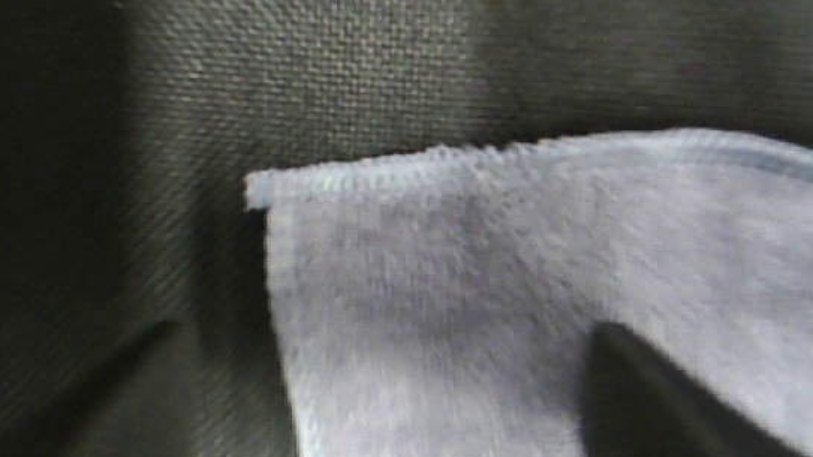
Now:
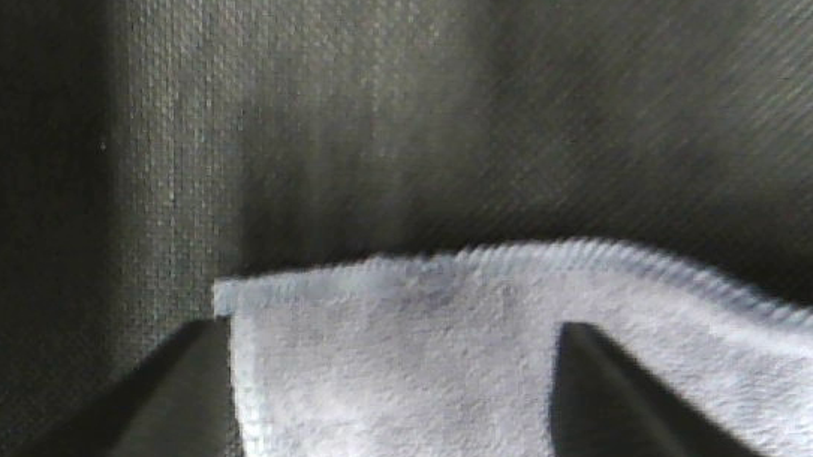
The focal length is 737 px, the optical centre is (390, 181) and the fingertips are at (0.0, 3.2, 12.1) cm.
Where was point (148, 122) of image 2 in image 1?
out of view
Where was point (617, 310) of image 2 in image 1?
[735, 212]
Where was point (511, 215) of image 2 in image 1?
[608, 96]
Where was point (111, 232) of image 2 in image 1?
[126, 110]
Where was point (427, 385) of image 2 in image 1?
[496, 297]
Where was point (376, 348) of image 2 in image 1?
[438, 252]
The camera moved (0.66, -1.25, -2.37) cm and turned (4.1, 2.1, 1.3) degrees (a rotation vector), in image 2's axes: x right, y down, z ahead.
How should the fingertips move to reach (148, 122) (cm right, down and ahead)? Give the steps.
Same point in image 1: out of view, so can't triangulate
Depth ≈ 14.5 cm
Right of the camera = (x - centre x) · depth / focal length = (148 - 390) · 14.5 / 737 = -4.8 cm
Down from the camera = (y - centre y) · depth / focal length = (122 - 181) · 14.5 / 737 = -1.2 cm
Offset = (right, down, depth) - fingertips = (-4.8, -1.2, 14.5) - (0.0, 3.2, 12.1) = (-4.8, -4.4, 2.4) cm
Would closing now pinch that exact spot? no
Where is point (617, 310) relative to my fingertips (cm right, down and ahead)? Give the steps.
Same point in image 1: (735, 212)
Lens distortion: small
With the camera's turn undone = (735, 212) rotated by (-4.1, -2.1, -1.3) degrees = (705, 257)
Parallax in x = 705 - 617 = 88 px
Pixels from centre = 705 - 390 = 315 px
Depth = (focal length · move right - pixels from centre · move ahead) / parallax = (737 · 0.66 - 315 · (-2.37)) / 88 = (486.42 - (-746.55)) / 88 = 1232.97 / 88 = 14.0 cm
Right of the camera = (x - centre x) · depth / focal length = (617 - 390) · 14.0 / 737 = 4.3 cm
Down from the camera = (y - centre y) · depth / focal length = (310 - 181) · 14.0 / 737 = 2.5 cm
Offset = (right, down, depth) - fingertips = (4.3, 2.5, 14.0) - (0.0, 3.2, 12.1) = (4.3, -0.7, 1.9) cm
Would closing now pinch that exact spot? no
